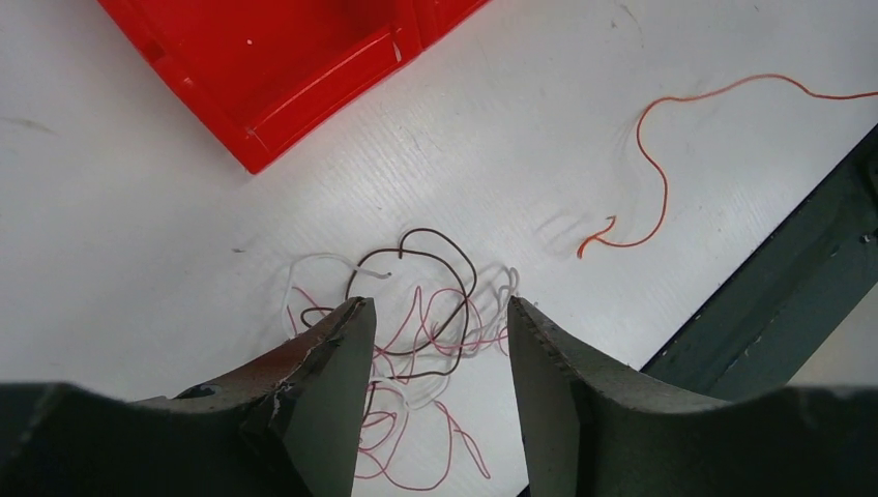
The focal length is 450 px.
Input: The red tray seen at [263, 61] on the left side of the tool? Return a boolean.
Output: true
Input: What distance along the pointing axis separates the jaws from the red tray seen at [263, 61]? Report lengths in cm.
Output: 16.7 cm
